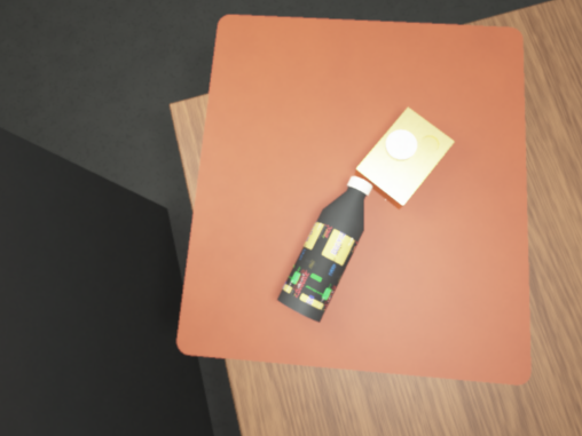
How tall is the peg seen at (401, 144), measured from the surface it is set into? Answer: around 1.4 cm
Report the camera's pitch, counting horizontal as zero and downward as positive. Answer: around 81 degrees
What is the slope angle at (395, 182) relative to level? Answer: around 0 degrees
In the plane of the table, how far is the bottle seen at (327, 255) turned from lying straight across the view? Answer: around 63 degrees
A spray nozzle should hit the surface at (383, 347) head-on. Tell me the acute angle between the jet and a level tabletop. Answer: around 90 degrees
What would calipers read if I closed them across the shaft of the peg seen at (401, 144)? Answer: around 3.8 cm
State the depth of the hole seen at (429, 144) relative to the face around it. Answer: around 0.6 cm
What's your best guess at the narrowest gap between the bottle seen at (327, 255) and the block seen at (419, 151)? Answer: around 0.5 cm
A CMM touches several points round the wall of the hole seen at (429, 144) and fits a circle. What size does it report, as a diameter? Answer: around 2.4 cm
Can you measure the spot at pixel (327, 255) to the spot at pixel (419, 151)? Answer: around 18.2 cm
